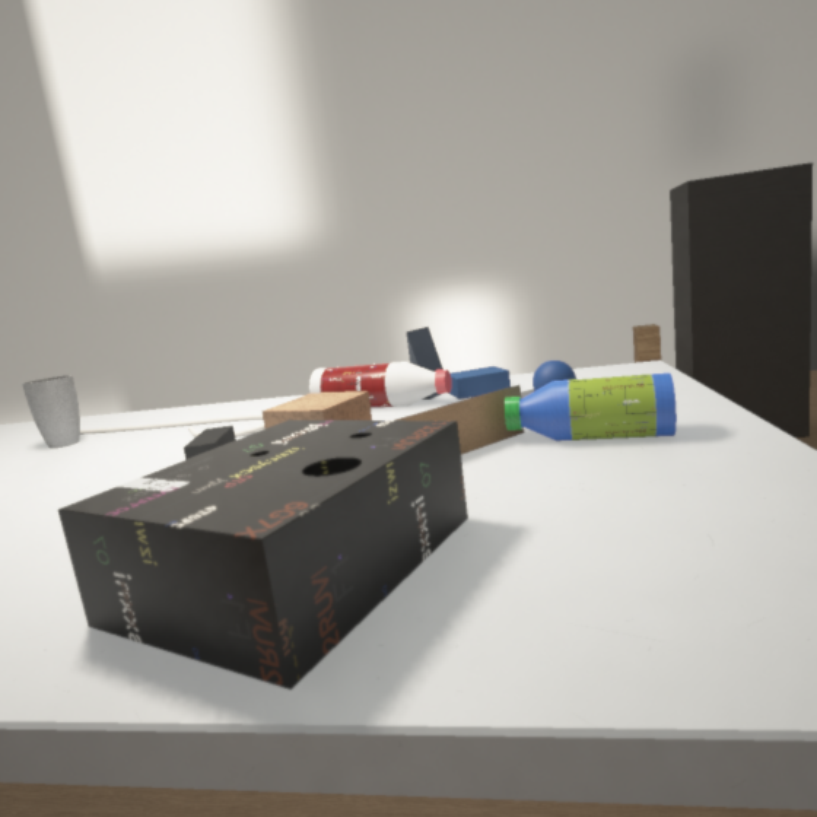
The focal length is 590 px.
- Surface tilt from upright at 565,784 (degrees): 0 deg
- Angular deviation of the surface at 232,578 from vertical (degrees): 0 deg
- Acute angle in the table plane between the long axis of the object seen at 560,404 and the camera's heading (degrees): 73 deg
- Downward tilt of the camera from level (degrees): 12 deg
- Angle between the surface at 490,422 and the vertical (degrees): 0 deg
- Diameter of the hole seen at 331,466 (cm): 3 cm
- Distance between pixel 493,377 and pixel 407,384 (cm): 12 cm
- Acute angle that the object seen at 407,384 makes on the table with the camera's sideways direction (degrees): 20 deg
